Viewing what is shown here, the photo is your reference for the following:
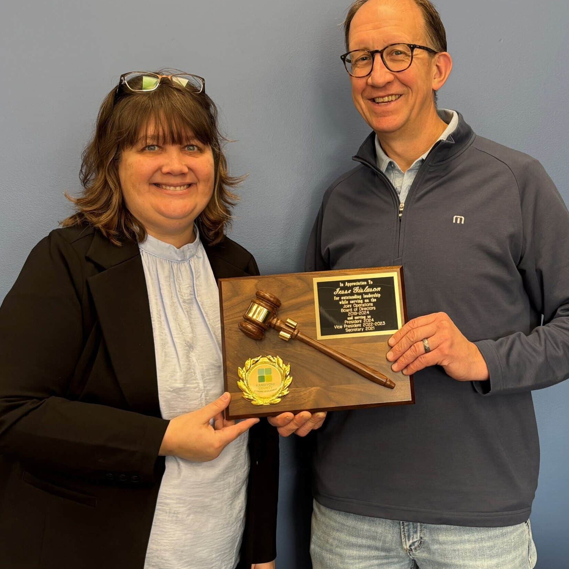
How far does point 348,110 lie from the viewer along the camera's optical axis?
1.80 meters

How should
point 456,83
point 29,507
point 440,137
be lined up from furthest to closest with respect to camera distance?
1. point 456,83
2. point 440,137
3. point 29,507

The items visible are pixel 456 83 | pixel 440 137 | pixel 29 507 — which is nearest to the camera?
pixel 29 507

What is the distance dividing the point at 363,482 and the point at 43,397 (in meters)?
0.71

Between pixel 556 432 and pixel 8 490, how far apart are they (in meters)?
1.46

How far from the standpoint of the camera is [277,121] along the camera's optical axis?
1.76 meters

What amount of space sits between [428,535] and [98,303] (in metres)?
0.86

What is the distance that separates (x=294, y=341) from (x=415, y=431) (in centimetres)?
36

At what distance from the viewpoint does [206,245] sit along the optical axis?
1.50 metres

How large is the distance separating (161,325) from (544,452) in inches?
48.0

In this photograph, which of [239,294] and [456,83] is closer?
[239,294]

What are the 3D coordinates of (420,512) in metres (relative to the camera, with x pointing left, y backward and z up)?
(-0.29, -1.35, -0.49)

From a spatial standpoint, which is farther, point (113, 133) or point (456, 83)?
point (456, 83)

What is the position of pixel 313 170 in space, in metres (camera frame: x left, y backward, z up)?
(-0.08, -1.79, 0.32)

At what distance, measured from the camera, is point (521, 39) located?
1.77 meters

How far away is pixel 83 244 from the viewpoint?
1.30m

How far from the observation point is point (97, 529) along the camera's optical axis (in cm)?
121

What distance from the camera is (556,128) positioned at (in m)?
1.79

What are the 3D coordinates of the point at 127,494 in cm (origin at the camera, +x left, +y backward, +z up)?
(30, -123, -41)

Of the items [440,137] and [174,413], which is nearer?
[174,413]

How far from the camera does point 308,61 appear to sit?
5.77 ft

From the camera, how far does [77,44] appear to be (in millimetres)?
1646

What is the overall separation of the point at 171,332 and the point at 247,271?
31cm
